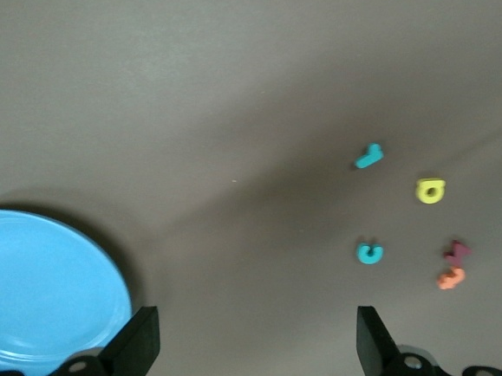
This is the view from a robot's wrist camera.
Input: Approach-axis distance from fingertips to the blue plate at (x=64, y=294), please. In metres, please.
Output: 0.158 metres
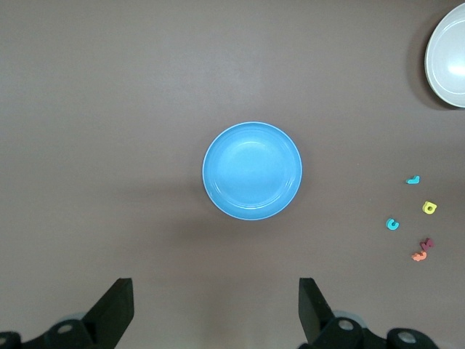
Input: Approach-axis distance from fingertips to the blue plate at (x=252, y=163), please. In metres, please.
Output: 0.415 metres
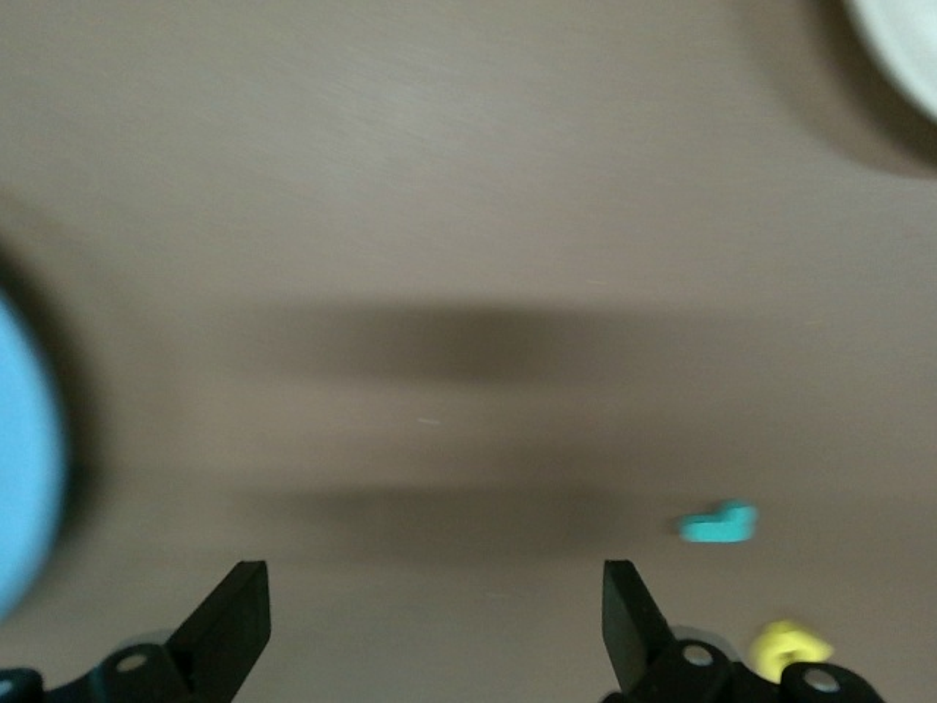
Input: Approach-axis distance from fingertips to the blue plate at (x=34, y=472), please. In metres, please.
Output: 0.047 metres
